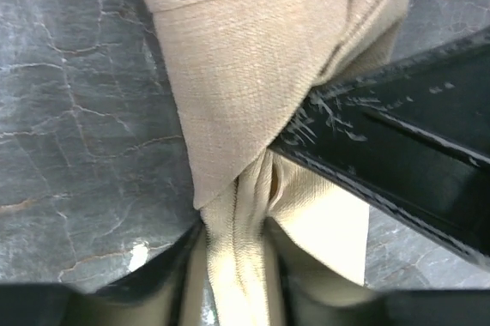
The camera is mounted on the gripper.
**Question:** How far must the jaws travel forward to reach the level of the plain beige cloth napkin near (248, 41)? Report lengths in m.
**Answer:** The forward distance from the fingertips along the gripper's axis to the plain beige cloth napkin near (248, 41) is 0.014 meters.

